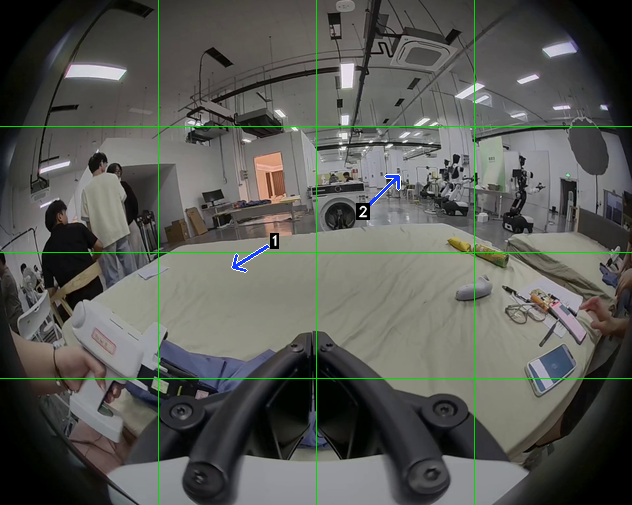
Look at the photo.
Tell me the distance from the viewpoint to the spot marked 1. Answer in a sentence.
The camera depth at the spot marked 1 is 2.4 ft.
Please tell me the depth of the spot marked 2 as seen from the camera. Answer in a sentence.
The camera sees the spot marked 2 at a depth of 23.0 ft.
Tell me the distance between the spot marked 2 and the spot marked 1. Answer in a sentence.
Taking depth into account, the spot marked 2 and the spot marked 1 are 26.4 ft apart.
